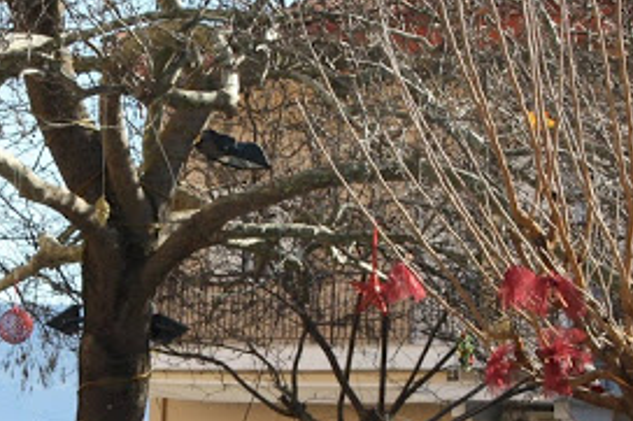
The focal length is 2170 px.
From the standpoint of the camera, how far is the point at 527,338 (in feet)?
26.9

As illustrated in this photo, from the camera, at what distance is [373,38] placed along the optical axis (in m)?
11.7

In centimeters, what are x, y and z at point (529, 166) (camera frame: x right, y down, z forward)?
(116, -24, 1191)

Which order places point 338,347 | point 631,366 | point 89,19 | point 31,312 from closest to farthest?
point 631,366
point 89,19
point 31,312
point 338,347

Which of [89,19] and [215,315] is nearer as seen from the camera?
[89,19]

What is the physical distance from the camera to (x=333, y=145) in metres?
14.2

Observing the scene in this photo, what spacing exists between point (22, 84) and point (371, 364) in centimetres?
1802

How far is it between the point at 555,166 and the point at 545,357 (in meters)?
0.76

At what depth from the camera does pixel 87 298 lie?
14265 millimetres

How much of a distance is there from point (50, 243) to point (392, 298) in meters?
4.58

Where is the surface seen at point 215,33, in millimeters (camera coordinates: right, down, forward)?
(-576, -1005, 12351)

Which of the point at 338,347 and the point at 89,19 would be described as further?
the point at 338,347

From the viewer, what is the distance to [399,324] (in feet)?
98.7

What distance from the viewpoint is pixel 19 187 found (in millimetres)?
12973

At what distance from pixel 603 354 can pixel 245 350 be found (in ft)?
75.3

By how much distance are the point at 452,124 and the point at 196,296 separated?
15.9 m

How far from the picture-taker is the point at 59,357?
59.6 ft

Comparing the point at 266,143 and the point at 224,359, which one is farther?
the point at 224,359

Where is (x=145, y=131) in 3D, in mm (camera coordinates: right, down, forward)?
(-1089, -505, 13793)

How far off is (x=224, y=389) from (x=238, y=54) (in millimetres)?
21215

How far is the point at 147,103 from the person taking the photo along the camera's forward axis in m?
12.9

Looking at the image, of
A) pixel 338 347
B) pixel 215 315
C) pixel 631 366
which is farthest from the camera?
pixel 338 347

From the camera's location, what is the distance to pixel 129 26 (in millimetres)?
11274
